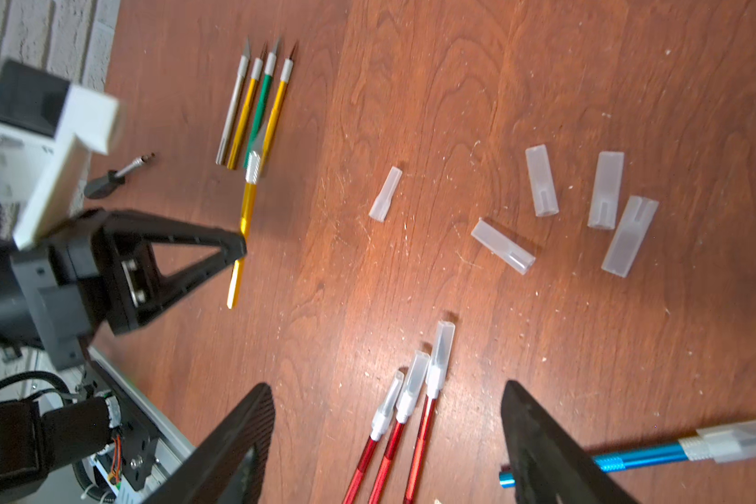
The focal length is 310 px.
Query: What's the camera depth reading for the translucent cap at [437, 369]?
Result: I'd say 20.4 cm.
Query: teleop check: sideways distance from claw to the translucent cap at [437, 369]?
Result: That's 3.2 cm to the right.
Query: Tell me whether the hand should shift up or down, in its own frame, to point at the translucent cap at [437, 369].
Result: You'd move down.
